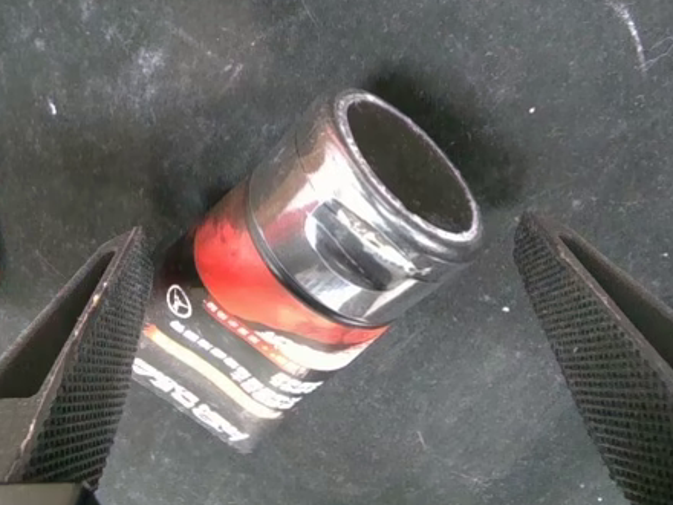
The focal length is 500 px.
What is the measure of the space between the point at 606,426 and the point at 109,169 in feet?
0.445

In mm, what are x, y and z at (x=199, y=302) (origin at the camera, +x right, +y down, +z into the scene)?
(-33, 12, 117)

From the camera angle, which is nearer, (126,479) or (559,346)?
(559,346)

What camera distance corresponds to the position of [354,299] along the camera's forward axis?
10.1cm

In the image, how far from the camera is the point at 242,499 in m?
0.192

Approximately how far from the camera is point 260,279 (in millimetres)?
104

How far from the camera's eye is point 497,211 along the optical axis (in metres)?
0.140

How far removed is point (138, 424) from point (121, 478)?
0.103 feet

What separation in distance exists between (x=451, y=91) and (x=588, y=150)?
0.039 meters

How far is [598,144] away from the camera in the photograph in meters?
0.132

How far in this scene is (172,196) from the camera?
0.142 metres

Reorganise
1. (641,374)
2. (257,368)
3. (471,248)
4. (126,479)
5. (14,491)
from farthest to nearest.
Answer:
(126,479), (257,368), (471,248), (641,374), (14,491)

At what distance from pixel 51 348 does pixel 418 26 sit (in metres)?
0.107

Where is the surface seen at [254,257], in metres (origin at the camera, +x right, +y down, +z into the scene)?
(-0.017, 0.001, 0.103)

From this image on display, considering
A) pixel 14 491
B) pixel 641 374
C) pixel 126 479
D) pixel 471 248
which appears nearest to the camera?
pixel 14 491

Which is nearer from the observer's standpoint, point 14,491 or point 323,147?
point 14,491

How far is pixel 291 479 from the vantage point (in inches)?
7.32

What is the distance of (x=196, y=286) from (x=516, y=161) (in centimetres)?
8.9

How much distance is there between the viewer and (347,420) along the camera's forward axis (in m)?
0.173

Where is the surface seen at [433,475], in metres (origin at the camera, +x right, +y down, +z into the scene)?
(0.034, 0.080, 0.181)

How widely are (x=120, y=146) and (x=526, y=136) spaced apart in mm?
111

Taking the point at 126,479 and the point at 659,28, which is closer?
the point at 659,28

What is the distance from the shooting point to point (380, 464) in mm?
180
